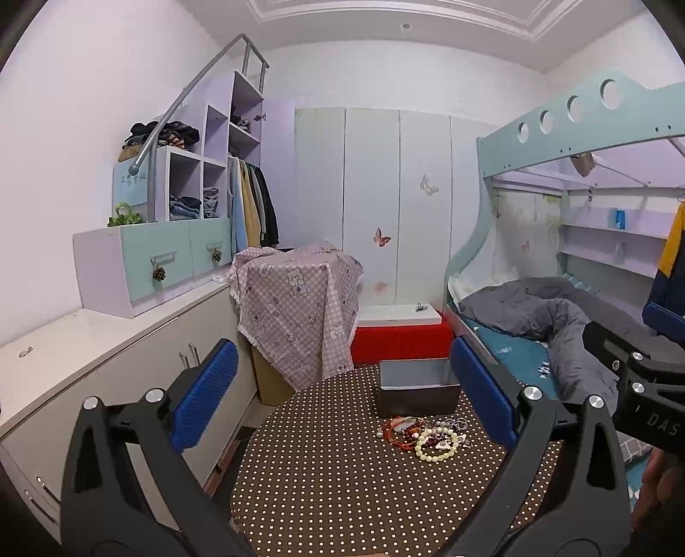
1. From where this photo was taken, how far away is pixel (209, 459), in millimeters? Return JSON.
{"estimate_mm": 755}
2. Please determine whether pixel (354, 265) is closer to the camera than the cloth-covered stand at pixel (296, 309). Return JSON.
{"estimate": false}
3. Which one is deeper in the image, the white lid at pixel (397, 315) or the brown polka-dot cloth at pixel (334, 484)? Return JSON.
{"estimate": "white lid"}
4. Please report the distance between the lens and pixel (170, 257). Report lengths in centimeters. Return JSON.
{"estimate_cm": 82.8}
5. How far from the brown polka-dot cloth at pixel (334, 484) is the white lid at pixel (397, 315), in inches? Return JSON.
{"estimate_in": 58.5}
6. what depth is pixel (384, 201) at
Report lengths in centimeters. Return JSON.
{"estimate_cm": 180.8}
